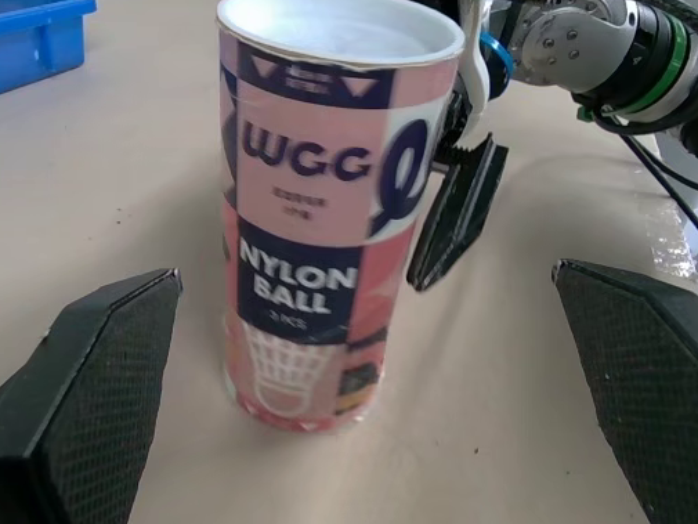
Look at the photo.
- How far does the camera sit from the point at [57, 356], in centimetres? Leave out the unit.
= 6.8
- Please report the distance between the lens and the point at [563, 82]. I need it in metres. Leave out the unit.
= 0.314
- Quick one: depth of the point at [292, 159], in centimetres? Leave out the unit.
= 13.9
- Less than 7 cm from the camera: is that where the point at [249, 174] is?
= No.
